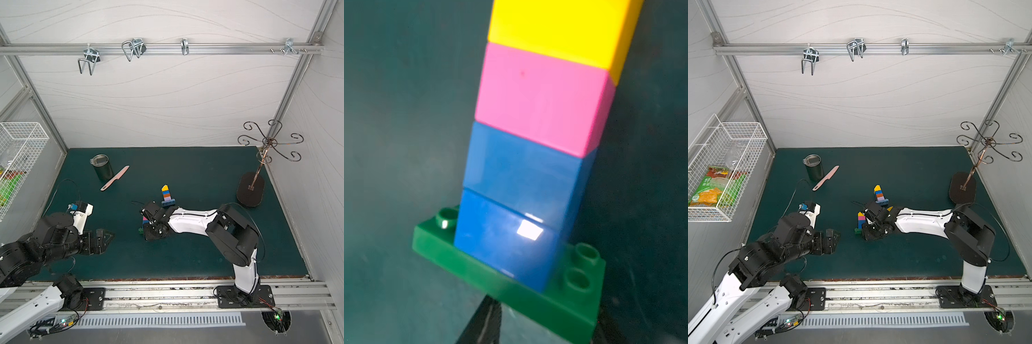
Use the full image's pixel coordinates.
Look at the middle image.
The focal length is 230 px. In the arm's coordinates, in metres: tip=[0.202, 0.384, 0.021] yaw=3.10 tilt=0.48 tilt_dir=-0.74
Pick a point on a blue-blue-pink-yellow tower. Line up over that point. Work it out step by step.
Blue-blue-pink-yellow tower: pixel (542, 102)
Going straight down, the gripper lands at: (543, 290)
Offset right in the image ≈ 0.011 m
Offset up in the image ≈ 0.073 m
Image right, in the arm's axes = (cos(yaw), sin(yaw)) = (cos(3.10), sin(3.10)) = (-0.999, 0.042)
Image up, in the arm's axes = (-sin(yaw), cos(yaw)) = (-0.042, -0.999)
Move = offset right × image right + offset up × image up = 0.011 × (-0.999, 0.042) + 0.073 × (-0.042, -0.999) = (-0.014, -0.072) m
Target = tip + move = (0.202, 0.384) + (-0.014, -0.072) = (0.188, 0.312) m
Distance to move = √((-0.014)² + (-0.072)²) = 0.073 m
Lined up already (within 0.02 m)? 0.073 ≥ 0.02, so no
